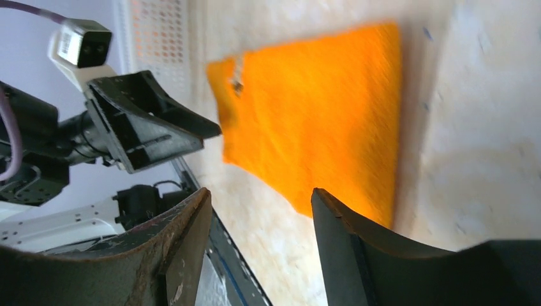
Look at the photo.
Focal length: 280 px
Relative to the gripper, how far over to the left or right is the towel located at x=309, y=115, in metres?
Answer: 0.031 m right
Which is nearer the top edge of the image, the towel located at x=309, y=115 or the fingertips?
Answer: the towel located at x=309, y=115
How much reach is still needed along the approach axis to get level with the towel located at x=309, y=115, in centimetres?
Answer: 6.6 cm
